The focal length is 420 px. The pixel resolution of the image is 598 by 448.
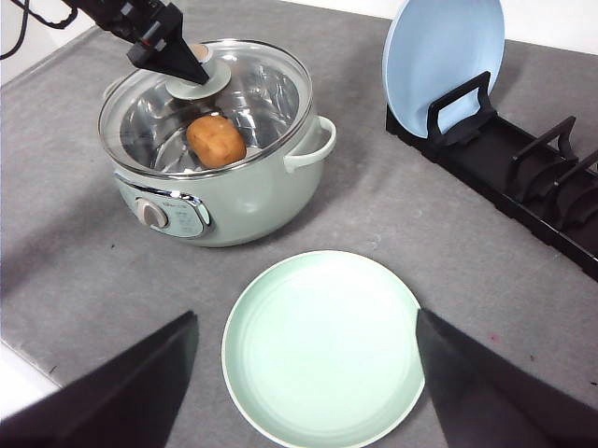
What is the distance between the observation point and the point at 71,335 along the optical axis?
1.533 feet

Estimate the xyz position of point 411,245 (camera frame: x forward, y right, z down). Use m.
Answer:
(0.491, 0.121, 0.027)

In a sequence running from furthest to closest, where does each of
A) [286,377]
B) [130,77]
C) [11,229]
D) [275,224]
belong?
[11,229]
[130,77]
[275,224]
[286,377]

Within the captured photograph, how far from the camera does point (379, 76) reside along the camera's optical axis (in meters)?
0.699

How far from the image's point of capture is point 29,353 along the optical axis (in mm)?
459

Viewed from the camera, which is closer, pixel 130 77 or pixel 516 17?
pixel 130 77

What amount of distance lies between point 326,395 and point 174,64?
352mm

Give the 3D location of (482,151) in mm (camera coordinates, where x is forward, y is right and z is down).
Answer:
(559, 231, -94)

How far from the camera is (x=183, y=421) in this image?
1.310 ft

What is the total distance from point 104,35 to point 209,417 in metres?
0.825

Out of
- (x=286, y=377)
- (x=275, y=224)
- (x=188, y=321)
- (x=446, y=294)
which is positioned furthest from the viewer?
(x=275, y=224)

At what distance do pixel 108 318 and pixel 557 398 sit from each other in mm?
484

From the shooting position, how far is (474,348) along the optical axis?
0.100 meters

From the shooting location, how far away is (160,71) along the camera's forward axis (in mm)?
430

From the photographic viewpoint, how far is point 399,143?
59.7cm

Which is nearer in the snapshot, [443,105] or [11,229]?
[443,105]

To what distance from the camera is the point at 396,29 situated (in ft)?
1.582

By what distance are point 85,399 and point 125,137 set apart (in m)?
0.466

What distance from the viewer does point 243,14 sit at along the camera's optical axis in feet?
2.888

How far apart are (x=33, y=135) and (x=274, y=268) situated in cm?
51.4

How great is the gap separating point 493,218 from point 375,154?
7.01 inches

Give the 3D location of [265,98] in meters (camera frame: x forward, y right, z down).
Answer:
(0.546, -0.053, -0.161)

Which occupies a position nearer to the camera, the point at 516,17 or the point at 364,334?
the point at 364,334
